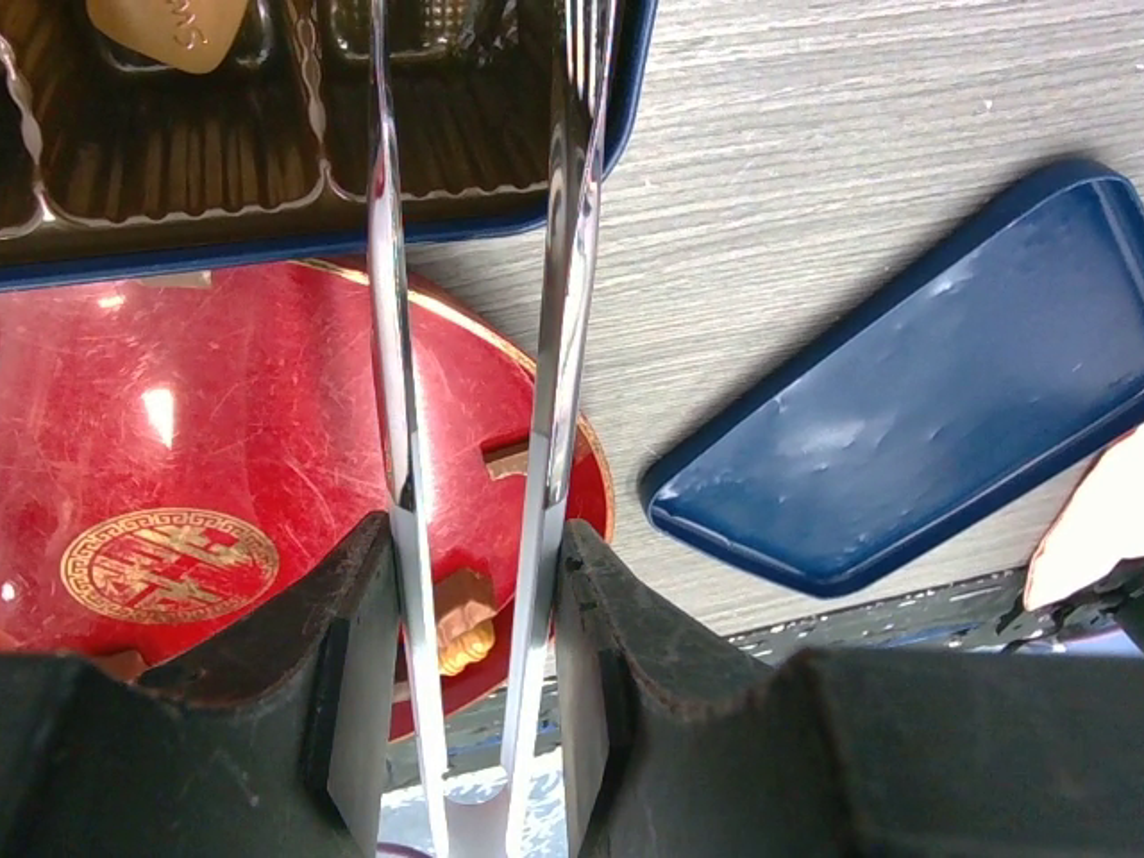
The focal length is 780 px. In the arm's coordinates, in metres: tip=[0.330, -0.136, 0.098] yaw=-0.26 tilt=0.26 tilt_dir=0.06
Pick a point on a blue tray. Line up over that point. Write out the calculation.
Blue tray: pixel (1017, 349)
Where the gripper would land: (400, 289)
Gap right in the image ≈ 0.230 m
Gap up in the image ≈ -0.064 m
Image right, in the arm's axes = (cos(yaw), sin(yaw)) = (cos(-0.26), sin(-0.26)) = (0.966, -0.257)
Image up, in the arm's axes = (-sin(yaw), cos(yaw)) = (0.257, 0.966)
Move = gap right · image right + gap up · image up = 0.230 · (0.966, -0.257) + (-0.064) · (0.257, 0.966) = (0.206, -0.121) m
New position = tip + move = (0.330, -0.136) + (0.206, -0.121) = (0.536, -0.257) m
Length of the move = √(0.206² + (-0.121)²) = 0.239 m
Lined up to begin with (within 0.02 m)? 0.239 ≥ 0.02, so no
